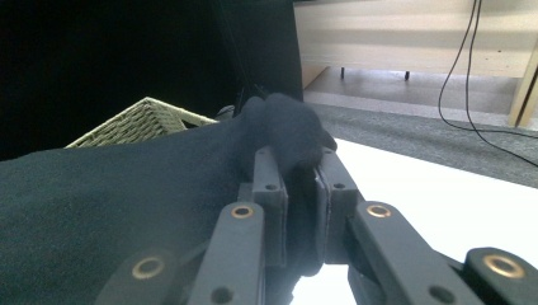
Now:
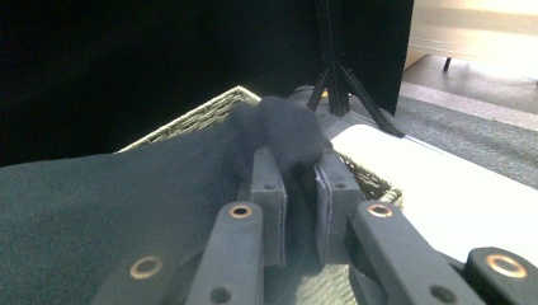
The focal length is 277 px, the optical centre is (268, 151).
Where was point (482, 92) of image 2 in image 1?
[370, 91]
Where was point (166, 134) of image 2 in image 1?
[91, 139]
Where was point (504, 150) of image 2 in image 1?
[389, 133]
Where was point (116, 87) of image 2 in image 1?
[34, 127]
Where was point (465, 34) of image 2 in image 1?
[344, 48]
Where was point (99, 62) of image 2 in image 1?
[12, 105]
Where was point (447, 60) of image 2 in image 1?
[342, 69]
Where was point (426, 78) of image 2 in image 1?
[329, 86]
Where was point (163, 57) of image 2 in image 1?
[82, 94]
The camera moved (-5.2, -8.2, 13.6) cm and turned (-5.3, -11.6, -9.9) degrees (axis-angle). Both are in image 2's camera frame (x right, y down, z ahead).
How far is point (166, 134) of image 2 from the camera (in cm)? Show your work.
In image 1: (91, 139)
Lens distortion: small
With the camera's turn undone = (91, 139) rotated by (5.3, 11.6, 9.9) degrees = (166, 92)
Shift in y = 92 - 134 = -42 px
Pixels from centre = 92 - 151 = -59 px
Depth = (focal length · move down - pixels from centre · move ahead) / shift = (277 · (-8.2) - (-59) · 13.6) / (-42) = (-2271.4 - (-802.4)) / (-42) = -1469 / (-42) = 35.0 cm
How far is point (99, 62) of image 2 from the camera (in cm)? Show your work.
In image 1: (12, 105)
Lens distortion: small
With the camera's turn undone = (12, 105) rotated by (5.3, 11.6, 9.9) degrees = (108, 53)
Shift in x = 108 - 99 = 9 px, too small to triangulate
Depth ≈ 94.5 cm
